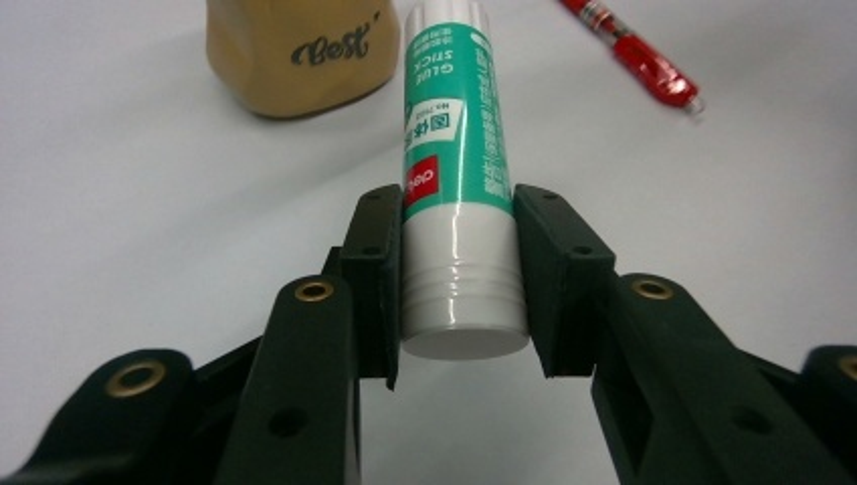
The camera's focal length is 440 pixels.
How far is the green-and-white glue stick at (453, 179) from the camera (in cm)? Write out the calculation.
Physical size ≈ 2.1 cm
Edge pixels: (405, 179), (508, 179)
Size in the image = 508 - 405 = 103 px
Distance = focal length × physical size / size in the image = 440 × 2.1 / 103 = 9.0 cm
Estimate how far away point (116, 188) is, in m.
0.171
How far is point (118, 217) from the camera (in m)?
0.163
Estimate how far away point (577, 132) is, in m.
0.201
